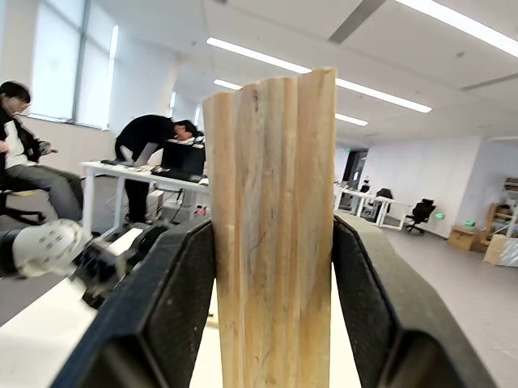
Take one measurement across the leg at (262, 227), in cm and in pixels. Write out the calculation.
True size ≈ 4.1 cm
Edges: (215, 227), (332, 227)
Apparent size = 332 − 215 = 117 px
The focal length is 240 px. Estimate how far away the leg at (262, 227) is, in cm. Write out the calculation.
Distance from the camera = focal length × true size ÷ apparent size = 240 × 4.1 ÷ 117 = 8.4 cm
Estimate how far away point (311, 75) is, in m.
0.076
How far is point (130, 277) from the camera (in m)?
0.059
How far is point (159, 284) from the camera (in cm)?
5.7
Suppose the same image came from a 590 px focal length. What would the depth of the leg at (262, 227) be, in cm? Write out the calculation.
Distance from the camera = focal length × true size ÷ apparent size = 590 × 4.1 ÷ 117 = 20.7 cm
